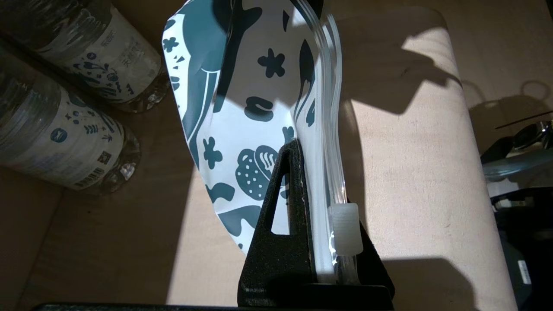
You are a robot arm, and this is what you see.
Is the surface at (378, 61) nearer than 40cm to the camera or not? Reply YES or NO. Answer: YES
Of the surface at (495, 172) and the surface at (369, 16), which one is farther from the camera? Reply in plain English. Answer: The surface at (495, 172).
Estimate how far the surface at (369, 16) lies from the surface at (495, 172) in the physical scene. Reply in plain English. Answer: Around 57.5cm.
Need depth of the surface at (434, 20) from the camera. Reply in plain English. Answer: I'd say 22.7cm.
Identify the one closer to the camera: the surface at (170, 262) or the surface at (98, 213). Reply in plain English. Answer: The surface at (170, 262) is in front.
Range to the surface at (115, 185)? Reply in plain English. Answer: Roughly 24.9cm.
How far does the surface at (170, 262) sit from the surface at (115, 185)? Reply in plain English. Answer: Around 9.4cm.
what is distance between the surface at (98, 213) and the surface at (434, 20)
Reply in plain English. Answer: Around 33.0cm.
